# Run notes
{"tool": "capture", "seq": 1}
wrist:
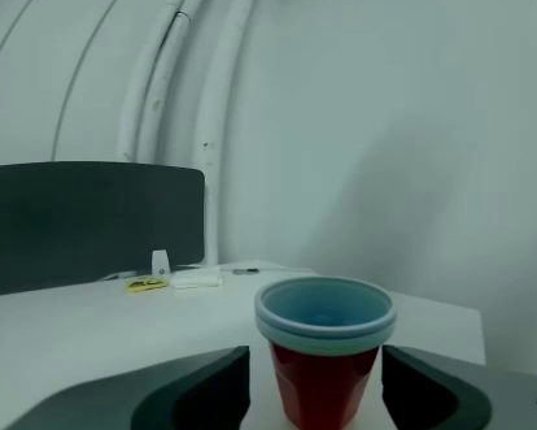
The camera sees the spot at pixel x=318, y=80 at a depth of 60 centimeters.
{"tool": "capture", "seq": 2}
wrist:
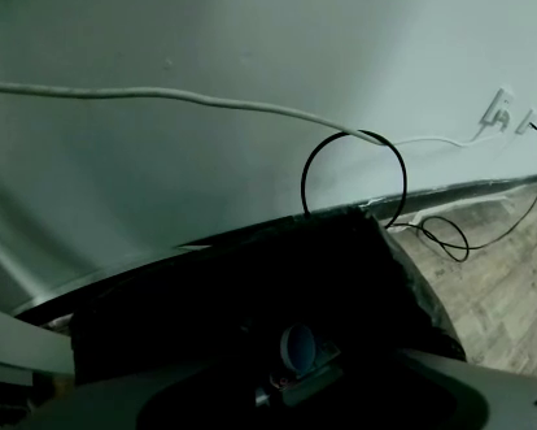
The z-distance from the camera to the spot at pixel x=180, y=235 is 36 centimeters.
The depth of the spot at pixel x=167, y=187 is 29 centimeters.
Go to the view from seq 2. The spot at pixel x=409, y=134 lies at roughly 29 centimeters from the camera.
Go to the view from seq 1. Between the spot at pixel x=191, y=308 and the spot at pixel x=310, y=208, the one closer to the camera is the spot at pixel x=191, y=308.
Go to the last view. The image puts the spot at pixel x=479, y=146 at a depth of 33 centimeters.
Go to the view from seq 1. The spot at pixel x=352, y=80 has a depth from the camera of 50 centimeters.
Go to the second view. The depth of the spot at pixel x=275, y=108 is 17 centimeters.
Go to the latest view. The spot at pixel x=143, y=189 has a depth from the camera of 27 centimeters.
